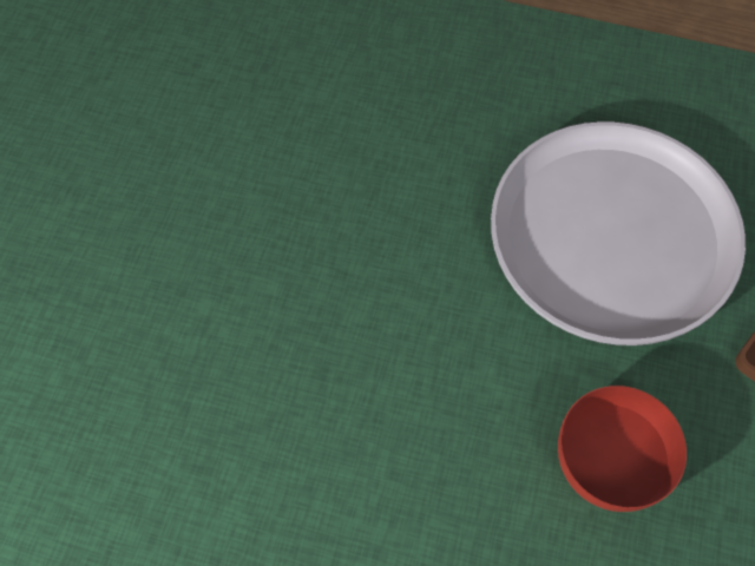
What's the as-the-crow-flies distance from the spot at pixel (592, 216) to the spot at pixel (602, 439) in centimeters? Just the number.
24.0
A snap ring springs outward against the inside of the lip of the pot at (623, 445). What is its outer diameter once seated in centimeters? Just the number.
10.9
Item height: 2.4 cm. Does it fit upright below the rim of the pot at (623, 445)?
Yes.
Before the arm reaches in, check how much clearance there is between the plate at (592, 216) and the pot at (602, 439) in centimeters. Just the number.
5.0
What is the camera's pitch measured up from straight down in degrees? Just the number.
25
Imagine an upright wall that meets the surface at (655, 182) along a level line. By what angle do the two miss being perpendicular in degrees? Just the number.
0
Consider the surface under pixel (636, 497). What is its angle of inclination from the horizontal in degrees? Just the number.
0
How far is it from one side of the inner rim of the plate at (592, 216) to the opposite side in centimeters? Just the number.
24.7
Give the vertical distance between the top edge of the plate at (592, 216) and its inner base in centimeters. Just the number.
2.2
